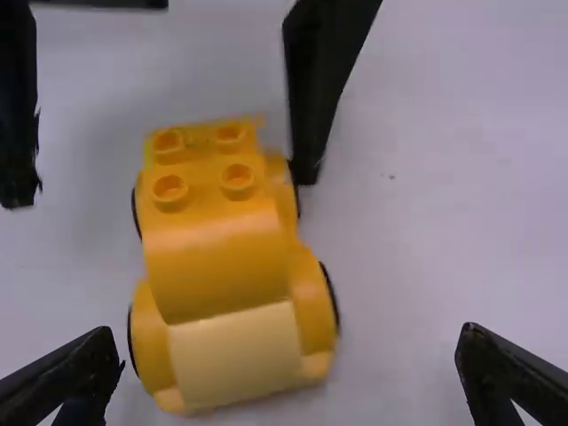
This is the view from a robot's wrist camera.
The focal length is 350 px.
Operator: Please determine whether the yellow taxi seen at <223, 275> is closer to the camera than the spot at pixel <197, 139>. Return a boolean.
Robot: true
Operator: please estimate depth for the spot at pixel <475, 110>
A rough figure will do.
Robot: Roughly 19 cm from the viewpoint.
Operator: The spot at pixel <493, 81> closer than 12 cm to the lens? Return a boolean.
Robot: false
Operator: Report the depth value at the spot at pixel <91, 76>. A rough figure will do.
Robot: The depth is 22 cm.
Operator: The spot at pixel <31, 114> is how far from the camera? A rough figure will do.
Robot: Depth: 11 cm.
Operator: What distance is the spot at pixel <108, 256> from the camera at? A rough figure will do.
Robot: Around 14 cm.
